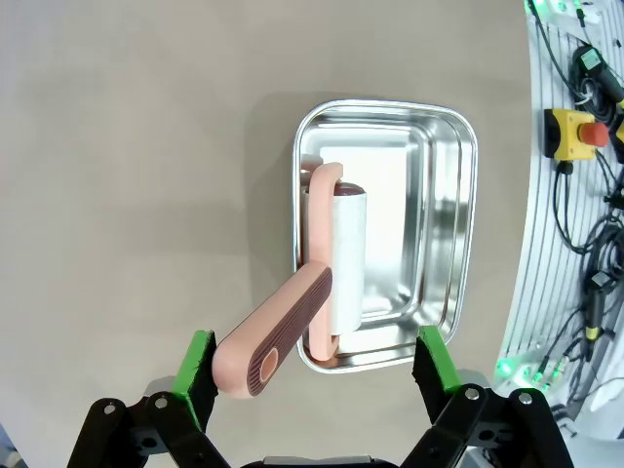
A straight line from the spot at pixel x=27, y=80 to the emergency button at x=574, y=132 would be 0.654 meters long.
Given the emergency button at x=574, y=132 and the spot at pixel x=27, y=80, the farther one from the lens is the emergency button at x=574, y=132.
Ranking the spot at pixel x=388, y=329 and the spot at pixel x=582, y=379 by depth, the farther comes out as the spot at pixel x=582, y=379.
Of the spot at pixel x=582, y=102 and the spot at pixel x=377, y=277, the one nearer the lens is the spot at pixel x=377, y=277.
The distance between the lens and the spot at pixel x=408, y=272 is 0.297 meters.
